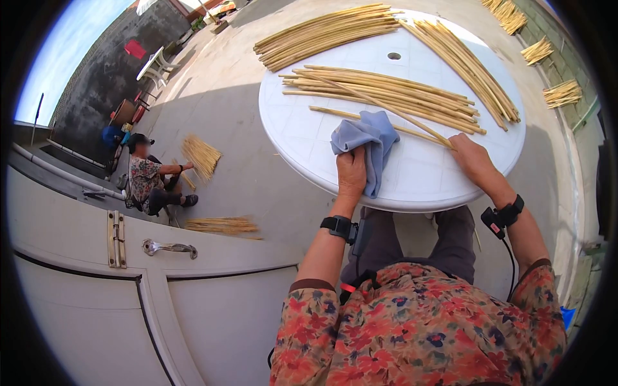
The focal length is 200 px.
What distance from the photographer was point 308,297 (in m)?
0.263

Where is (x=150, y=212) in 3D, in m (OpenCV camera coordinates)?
(-1.490, 0.203, 1.413)

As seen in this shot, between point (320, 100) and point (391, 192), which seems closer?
point (391, 192)

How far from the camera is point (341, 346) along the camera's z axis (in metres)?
0.176

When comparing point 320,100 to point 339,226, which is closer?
point 339,226

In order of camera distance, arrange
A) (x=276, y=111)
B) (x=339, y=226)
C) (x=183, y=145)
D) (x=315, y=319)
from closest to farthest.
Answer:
(x=315, y=319) → (x=339, y=226) → (x=276, y=111) → (x=183, y=145)

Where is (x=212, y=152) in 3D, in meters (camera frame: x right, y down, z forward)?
(-0.857, -0.346, 1.590)

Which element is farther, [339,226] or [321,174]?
[321,174]

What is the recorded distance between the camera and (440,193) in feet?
1.112

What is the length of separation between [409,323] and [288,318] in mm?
167

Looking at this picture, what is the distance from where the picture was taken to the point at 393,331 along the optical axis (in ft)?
0.563

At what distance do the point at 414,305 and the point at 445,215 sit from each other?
0.509 m

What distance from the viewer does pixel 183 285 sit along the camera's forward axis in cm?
32.3

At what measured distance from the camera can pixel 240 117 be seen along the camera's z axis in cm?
158.2

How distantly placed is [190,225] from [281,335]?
5.594 feet

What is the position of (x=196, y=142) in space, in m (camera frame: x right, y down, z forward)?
(-1.133, -0.492, 1.723)

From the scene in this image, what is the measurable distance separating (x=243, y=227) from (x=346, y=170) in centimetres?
112.6

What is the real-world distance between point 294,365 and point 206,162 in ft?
5.719

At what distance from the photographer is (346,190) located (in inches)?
14.31

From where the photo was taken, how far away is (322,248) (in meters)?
0.322

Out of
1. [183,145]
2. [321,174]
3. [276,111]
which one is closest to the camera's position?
[321,174]

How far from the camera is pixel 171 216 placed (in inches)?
65.81

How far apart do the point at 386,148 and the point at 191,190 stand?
5.864ft
